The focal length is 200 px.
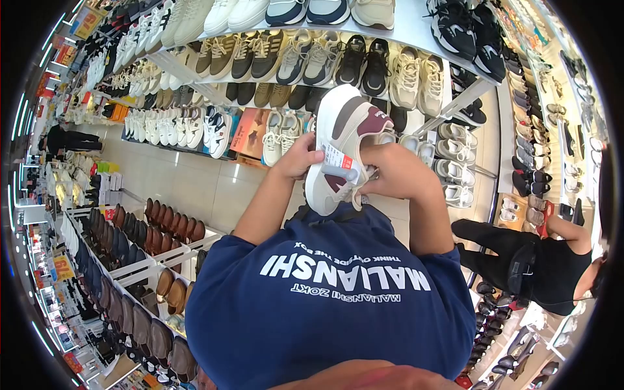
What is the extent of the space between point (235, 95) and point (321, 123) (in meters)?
1.01

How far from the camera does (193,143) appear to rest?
1.09m

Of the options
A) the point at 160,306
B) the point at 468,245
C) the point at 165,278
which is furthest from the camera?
the point at 468,245

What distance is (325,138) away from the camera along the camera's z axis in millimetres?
311

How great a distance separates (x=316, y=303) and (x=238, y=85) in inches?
47.75

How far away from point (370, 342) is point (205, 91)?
4.170 ft

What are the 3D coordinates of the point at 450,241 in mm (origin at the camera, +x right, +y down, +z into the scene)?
(276, 96, 313)

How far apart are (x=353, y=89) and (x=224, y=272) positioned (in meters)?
0.35

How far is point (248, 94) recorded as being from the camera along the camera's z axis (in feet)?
3.47

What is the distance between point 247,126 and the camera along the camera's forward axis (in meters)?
1.15

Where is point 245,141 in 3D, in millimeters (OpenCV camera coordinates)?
(-393, -316, 1147)

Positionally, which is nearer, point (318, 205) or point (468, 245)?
point (318, 205)

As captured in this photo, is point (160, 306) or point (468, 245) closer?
point (160, 306)

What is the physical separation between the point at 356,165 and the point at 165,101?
162.1 centimetres

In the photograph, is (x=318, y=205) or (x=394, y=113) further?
(x=394, y=113)

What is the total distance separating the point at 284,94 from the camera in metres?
1.01

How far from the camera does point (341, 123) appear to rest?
281 millimetres

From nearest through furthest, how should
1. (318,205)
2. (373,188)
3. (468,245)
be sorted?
(373,188)
(318,205)
(468,245)

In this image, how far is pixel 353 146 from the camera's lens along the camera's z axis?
10.94 inches

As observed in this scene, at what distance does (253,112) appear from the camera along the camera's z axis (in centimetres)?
114.2

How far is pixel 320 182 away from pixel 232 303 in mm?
254

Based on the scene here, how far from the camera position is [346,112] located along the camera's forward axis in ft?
0.89

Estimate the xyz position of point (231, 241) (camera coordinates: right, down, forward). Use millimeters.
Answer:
(-165, 102, 389)
